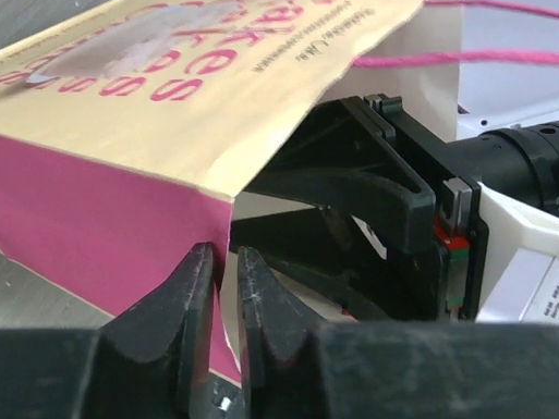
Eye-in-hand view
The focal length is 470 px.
The distance from the camera to the spot at pixel (125, 316) is 8.6 centimeters.
A string stretched from the spot at pixel (95, 8) to the spot at pixel (125, 316) would measure 38.9 centimeters.
The distance between the camera and the spot at pixel (496, 382) comes out to 3.3 centimeters.
